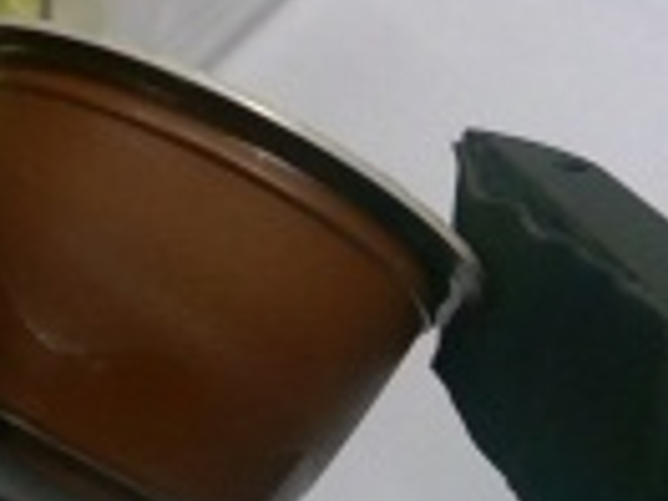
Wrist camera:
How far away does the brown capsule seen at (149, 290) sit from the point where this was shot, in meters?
Roughly 0.073 meters.

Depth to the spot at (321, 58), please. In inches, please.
11.1 inches, roughly.

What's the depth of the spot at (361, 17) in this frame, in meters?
It's about 0.290 meters away.

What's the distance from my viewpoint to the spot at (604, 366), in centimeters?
About 8.1 centimeters.

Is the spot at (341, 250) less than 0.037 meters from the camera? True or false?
False

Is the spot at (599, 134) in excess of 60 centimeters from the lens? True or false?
False

